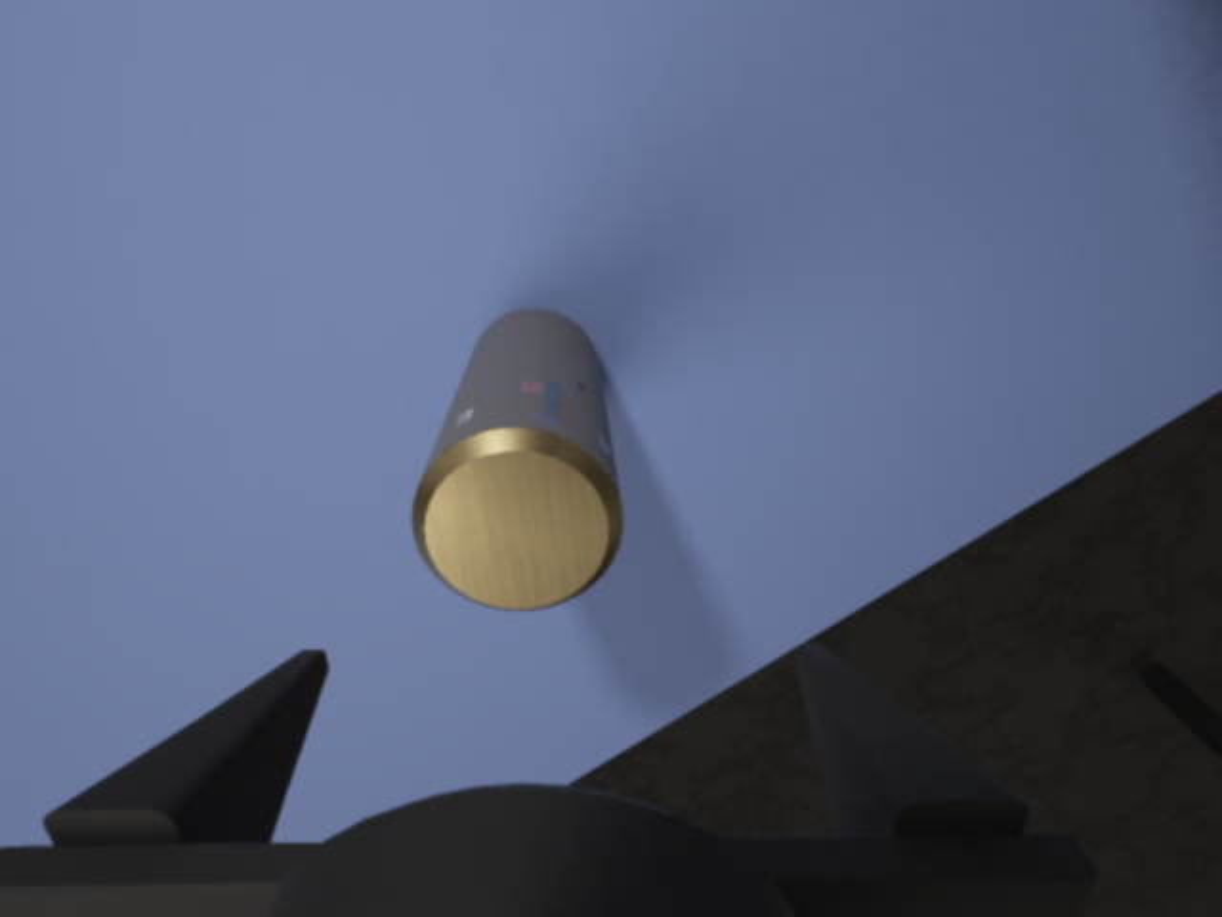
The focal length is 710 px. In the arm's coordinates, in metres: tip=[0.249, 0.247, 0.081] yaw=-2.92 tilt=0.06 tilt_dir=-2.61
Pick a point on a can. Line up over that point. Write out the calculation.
Can: pixel (522, 470)
Spot straight below the gripper: (561, 529)
Gap right in the picture ~ -0.009 m
Gap up in the picture ~ 0.016 m
Picture right, in the arm's axes = (cos(yaw), sin(yaw)) = (cos(-2.92), sin(-2.92)) = (-0.976, -0.220)
Picture up, in the arm's axes = (-sin(yaw), cos(yaw)) = (0.220, -0.976)
Move = gap right * picture right + gap up * picture up = -0.009 * (-0.976, -0.220) + 0.016 * (0.220, -0.976) = (0.012, -0.014) m
Goal = tip + move = (0.249, 0.247) + (0.012, -0.014) = (0.261, 0.233) m
Length of the move = sqrt(0.012**2 + (-0.014)**2) = 0.018 m
Already lined up (within 0.02 m)? 0.018 < 0.02, so yes
